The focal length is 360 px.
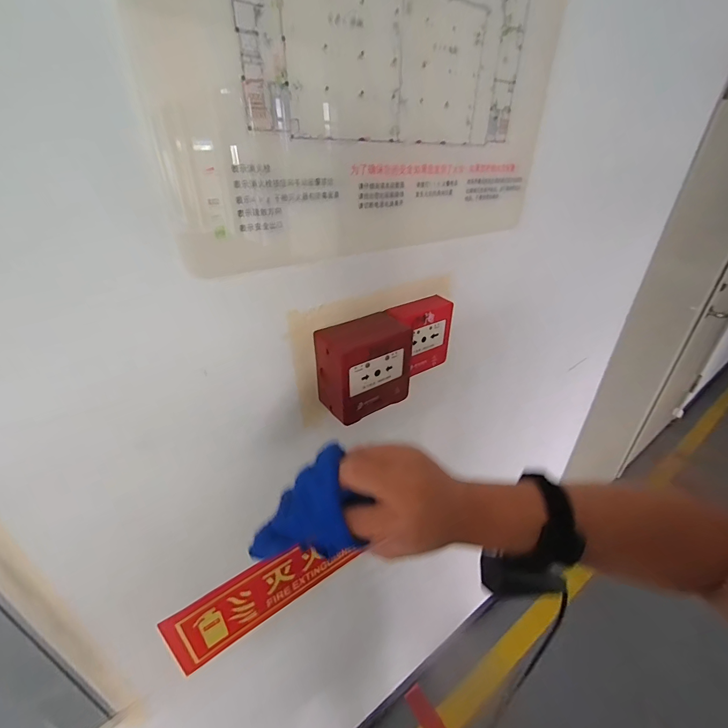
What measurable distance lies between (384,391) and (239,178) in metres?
0.231

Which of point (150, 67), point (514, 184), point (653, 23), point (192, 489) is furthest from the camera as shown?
point (653, 23)

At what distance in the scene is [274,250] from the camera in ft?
0.976

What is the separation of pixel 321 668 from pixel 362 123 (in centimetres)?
153.5

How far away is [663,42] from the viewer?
2.748 feet

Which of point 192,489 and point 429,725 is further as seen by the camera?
point 429,725

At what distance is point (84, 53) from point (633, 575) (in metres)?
0.541

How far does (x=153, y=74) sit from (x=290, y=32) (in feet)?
0.320

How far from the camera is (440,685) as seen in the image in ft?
4.133

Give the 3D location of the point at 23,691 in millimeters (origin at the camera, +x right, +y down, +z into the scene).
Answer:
(-314, 302, 329)

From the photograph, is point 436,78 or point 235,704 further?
point 235,704

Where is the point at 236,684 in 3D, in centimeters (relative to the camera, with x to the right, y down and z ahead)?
(-40.9, 102.9, 114.8)

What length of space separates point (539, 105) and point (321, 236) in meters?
0.322

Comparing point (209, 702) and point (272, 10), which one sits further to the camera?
point (209, 702)

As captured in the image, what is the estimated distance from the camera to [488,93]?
0.362 metres

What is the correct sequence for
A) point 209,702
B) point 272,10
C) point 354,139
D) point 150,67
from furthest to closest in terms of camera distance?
point 209,702 → point 354,139 → point 272,10 → point 150,67

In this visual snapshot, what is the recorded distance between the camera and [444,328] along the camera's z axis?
0.441 metres

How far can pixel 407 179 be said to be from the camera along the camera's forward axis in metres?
0.348

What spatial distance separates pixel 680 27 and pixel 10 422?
135.2 cm

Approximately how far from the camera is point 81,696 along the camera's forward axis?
382mm

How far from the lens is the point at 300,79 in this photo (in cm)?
25.6

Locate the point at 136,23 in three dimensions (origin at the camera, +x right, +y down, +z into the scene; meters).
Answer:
(-0.126, -0.189, 0.198)

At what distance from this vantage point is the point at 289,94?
10.11 inches
